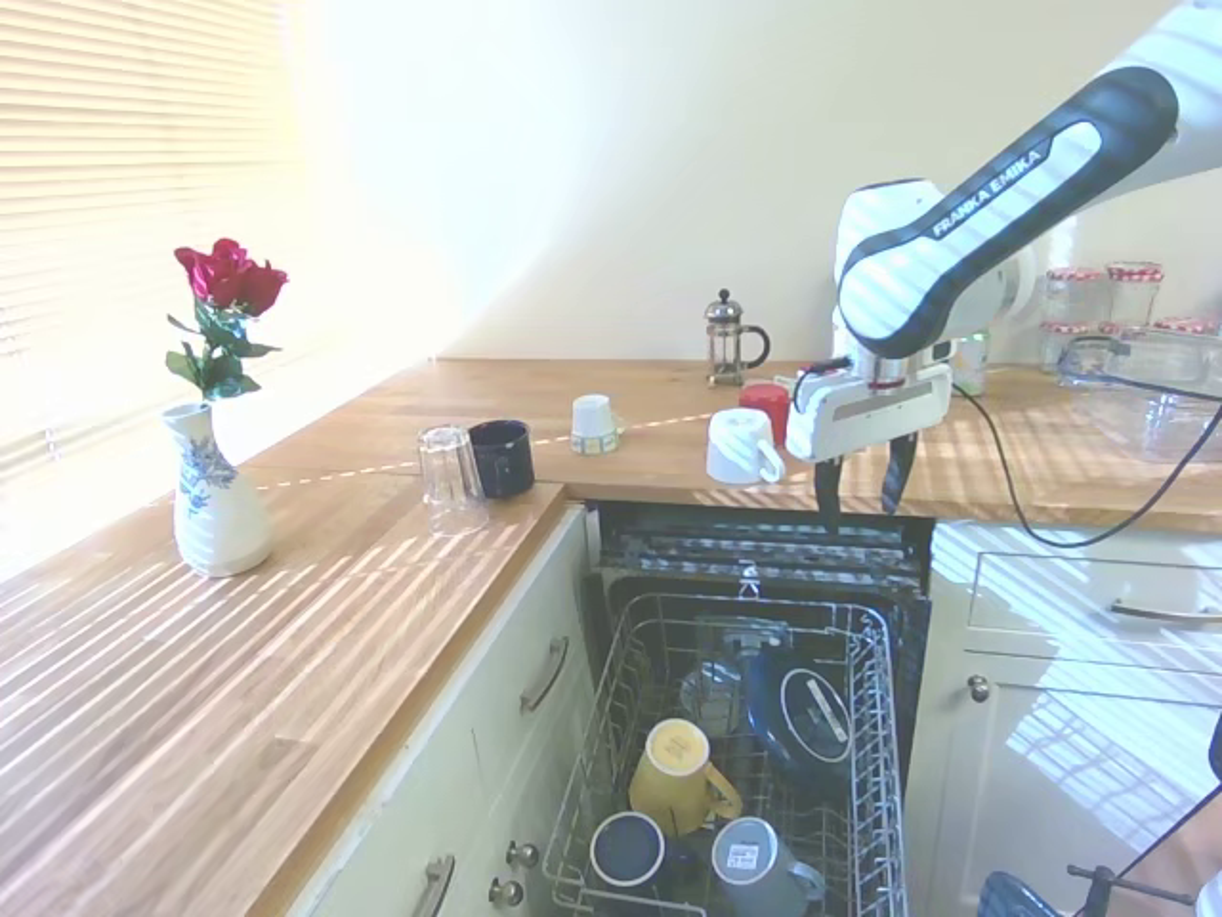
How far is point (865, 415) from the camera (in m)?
0.760
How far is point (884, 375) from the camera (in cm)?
72.6
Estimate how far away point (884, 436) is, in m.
0.782
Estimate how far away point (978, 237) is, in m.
0.529
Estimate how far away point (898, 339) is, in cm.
59.1
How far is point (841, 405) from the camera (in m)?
0.743
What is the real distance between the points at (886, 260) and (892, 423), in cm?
24.4
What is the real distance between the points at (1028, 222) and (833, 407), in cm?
26.5
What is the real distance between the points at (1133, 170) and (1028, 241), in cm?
6.9
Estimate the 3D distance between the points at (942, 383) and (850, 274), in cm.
25.2
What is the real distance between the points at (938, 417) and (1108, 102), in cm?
39.6
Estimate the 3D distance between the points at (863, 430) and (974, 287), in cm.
20.2
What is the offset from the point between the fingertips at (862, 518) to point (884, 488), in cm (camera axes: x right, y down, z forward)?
3.0, -3.3, 1.3
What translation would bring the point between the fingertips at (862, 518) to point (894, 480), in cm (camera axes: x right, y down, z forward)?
3.5, -4.2, -0.2
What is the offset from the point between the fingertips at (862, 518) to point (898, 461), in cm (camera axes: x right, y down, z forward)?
3.5, -6.3, -1.4
